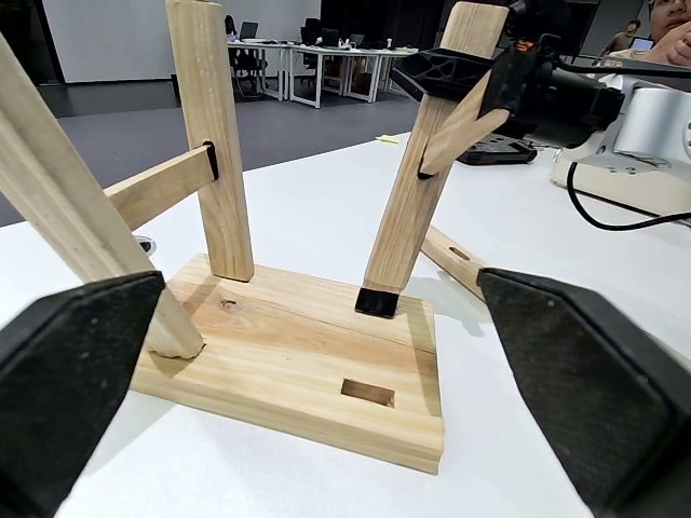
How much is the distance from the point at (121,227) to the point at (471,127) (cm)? approx. 18.9 cm
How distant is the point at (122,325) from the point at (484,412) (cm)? approx. 23.8 cm
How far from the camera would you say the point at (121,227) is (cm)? approx. 16.0 cm
